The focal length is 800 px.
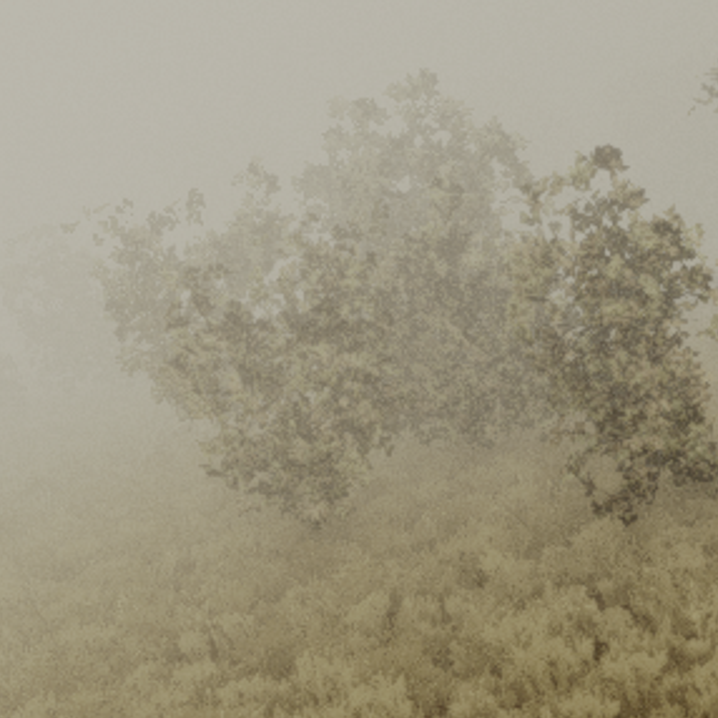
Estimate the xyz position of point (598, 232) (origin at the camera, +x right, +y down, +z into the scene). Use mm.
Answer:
(2411, -1278, 7667)

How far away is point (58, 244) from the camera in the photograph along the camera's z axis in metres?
34.0

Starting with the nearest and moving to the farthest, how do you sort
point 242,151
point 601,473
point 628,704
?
point 628,704
point 601,473
point 242,151

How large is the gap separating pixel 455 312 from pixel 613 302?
187 inches

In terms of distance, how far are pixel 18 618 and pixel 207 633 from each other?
3.11 metres

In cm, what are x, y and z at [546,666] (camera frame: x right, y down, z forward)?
(153, 240, 655)

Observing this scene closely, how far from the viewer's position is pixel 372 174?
54.5 ft

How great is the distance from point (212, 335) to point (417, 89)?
7.62 meters

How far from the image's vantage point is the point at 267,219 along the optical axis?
55.5 ft

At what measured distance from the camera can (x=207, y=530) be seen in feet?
42.7

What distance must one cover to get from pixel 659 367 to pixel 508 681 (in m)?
3.67

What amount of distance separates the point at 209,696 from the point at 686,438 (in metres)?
5.55

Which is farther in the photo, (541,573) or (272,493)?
(272,493)

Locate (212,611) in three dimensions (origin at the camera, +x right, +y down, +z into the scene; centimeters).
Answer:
(-167, 296, 1046)

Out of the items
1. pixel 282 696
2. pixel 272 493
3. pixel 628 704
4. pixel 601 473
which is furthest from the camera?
pixel 272 493

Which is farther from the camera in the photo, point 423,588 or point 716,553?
point 423,588

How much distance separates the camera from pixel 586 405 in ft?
29.8

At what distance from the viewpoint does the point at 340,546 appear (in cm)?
1090

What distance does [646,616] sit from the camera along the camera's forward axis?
7597 mm

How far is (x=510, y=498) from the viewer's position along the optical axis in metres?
11.2

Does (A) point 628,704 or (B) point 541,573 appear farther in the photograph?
(B) point 541,573

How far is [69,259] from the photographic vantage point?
33.8 meters
